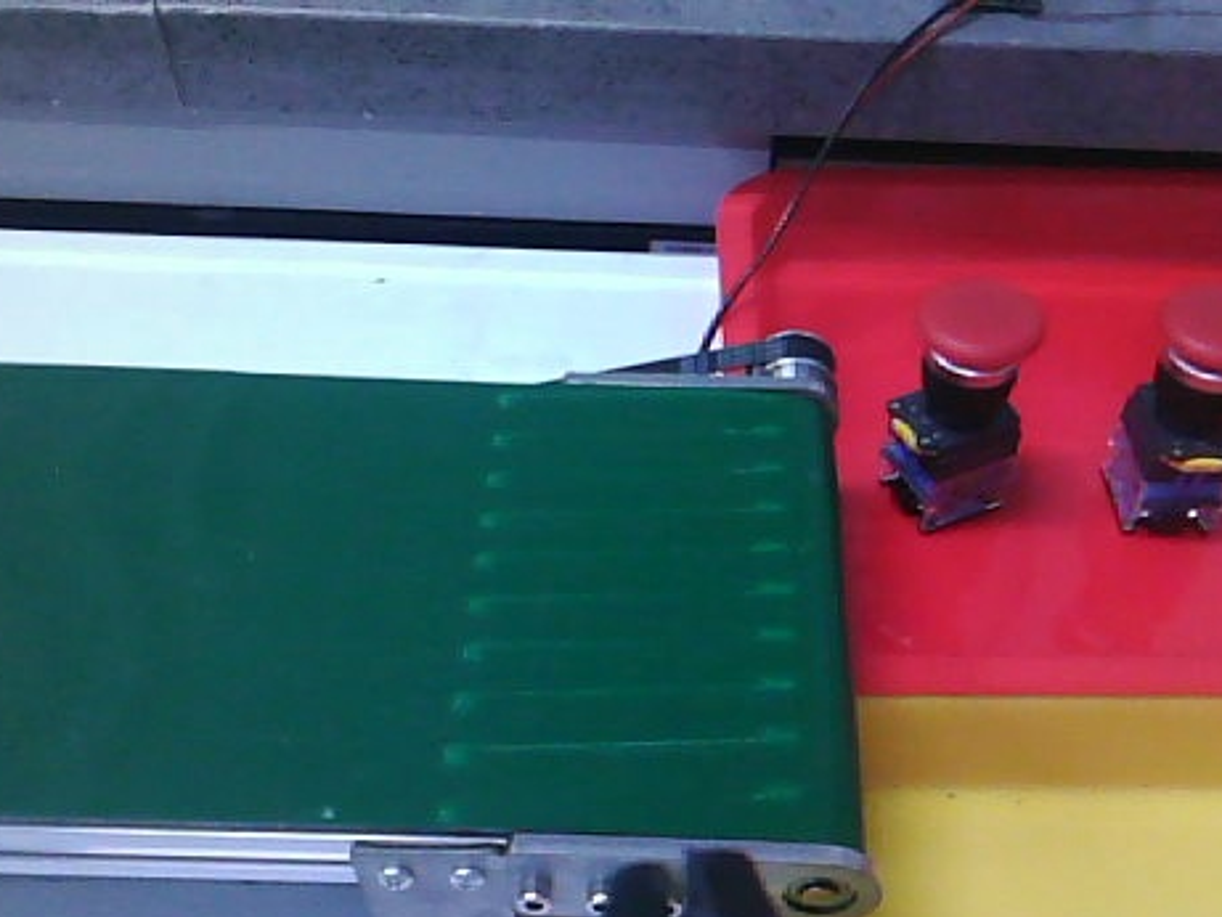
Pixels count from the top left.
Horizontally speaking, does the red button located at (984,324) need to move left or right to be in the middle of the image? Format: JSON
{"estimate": "left"}
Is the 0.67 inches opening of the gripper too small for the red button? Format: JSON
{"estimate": true}
